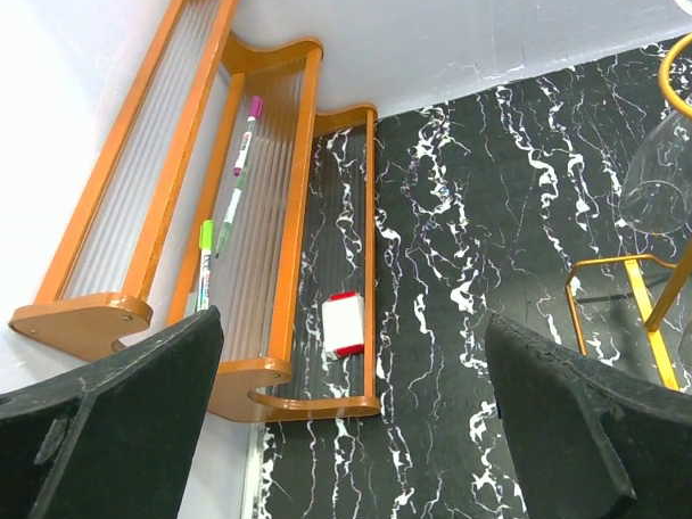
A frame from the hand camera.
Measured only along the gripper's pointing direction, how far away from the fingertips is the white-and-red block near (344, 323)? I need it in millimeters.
212 mm
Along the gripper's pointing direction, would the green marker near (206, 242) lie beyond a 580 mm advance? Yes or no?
No
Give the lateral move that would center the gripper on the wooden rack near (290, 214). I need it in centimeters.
Left by 7.0 cm
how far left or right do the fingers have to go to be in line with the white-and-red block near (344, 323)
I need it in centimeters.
Left by 1.4 cm
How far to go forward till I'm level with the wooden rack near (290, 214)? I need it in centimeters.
26.4 cm
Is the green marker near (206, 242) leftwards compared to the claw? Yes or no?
Yes
